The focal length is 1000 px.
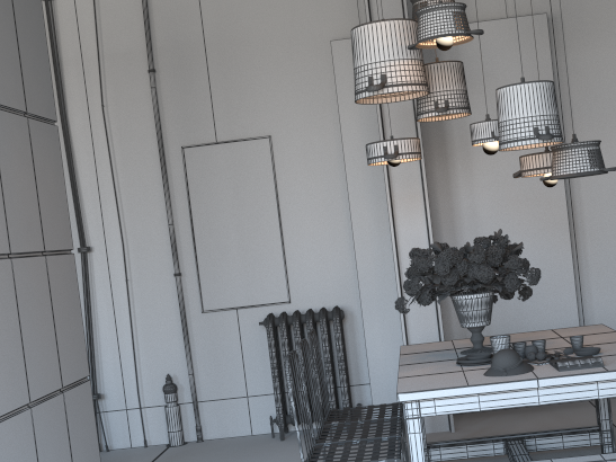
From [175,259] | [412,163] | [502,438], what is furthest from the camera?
[175,259]

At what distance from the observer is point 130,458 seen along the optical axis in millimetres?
7666

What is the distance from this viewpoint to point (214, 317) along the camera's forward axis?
26.3ft

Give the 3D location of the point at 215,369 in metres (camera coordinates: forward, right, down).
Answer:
(8.01, -0.74, 1.11)

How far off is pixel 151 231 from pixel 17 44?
93.8 inches

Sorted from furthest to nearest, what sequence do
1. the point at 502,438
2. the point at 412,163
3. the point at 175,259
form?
the point at 175,259 → the point at 412,163 → the point at 502,438

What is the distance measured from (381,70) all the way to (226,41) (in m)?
2.93

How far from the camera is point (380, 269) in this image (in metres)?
7.70

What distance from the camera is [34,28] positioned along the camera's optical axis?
6307 millimetres

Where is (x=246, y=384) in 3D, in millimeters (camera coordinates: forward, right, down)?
(7992, -497, 1235)

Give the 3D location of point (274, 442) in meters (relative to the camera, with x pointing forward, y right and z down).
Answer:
(7.59, -0.26, 1.62)

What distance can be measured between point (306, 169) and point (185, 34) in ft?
4.71

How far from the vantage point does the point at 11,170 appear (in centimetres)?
565

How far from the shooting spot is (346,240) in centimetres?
790

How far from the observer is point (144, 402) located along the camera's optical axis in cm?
807

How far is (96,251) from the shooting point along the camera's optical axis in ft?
26.6

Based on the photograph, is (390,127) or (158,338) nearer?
(390,127)

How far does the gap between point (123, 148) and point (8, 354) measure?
3.10 metres

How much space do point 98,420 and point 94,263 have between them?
1.28m

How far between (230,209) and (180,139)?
681mm

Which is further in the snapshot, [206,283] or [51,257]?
[206,283]

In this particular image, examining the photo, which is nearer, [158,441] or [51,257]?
[51,257]

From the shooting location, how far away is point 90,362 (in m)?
8.05
